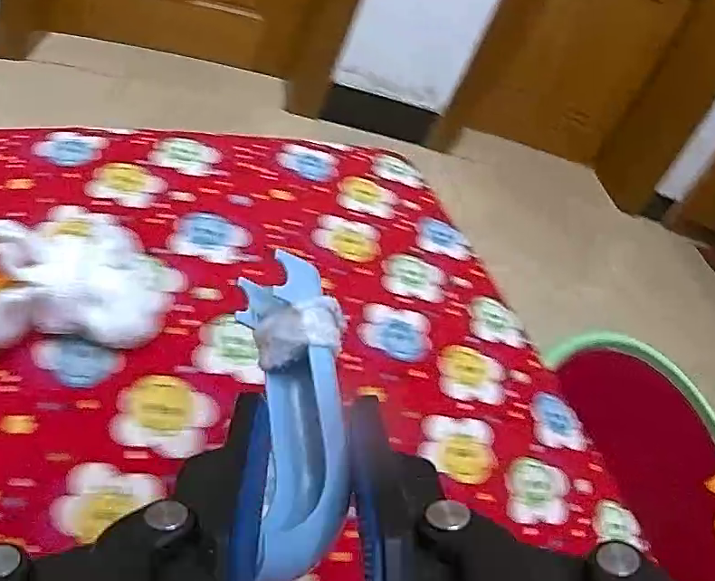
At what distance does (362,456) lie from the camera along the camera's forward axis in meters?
0.096

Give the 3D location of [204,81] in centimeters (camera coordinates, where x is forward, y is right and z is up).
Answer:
(149.4, -44.0, 60.6)

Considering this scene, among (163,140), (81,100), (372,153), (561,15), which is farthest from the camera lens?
(561,15)

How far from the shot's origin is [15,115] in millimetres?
1120

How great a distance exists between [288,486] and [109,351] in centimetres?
15.4

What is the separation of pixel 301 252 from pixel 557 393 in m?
0.173

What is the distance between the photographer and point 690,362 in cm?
147.7

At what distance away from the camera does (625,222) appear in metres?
1.938

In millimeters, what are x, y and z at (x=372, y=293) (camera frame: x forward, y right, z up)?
(315, 8, -2)

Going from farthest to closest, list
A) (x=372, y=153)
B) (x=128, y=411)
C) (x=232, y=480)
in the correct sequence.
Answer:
1. (x=372, y=153)
2. (x=128, y=411)
3. (x=232, y=480)

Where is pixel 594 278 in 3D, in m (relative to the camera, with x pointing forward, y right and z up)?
(1.567, 0.711, 0.031)

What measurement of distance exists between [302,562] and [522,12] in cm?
160.1

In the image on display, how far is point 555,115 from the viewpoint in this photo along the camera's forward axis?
1924mm

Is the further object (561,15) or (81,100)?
(561,15)

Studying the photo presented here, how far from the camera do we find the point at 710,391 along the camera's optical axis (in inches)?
55.85

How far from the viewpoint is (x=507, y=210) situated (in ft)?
5.328

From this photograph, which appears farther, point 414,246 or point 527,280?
point 527,280

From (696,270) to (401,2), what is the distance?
1552 mm

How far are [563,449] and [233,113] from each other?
1366mm

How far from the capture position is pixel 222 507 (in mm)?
78

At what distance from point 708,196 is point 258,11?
1.867m

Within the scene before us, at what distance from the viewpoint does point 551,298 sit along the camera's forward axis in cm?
140.9

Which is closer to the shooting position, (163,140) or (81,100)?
(163,140)
